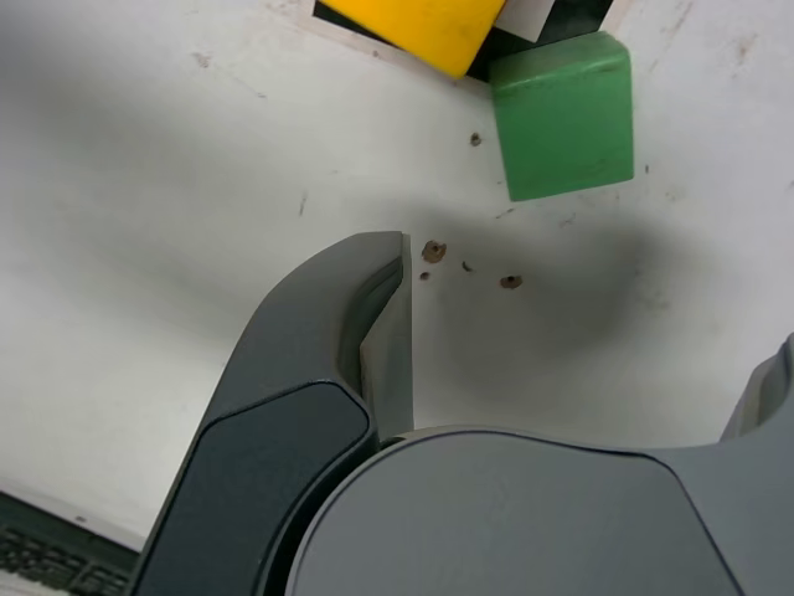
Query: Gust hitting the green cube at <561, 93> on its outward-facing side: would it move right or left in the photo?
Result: left
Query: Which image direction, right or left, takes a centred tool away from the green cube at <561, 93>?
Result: left
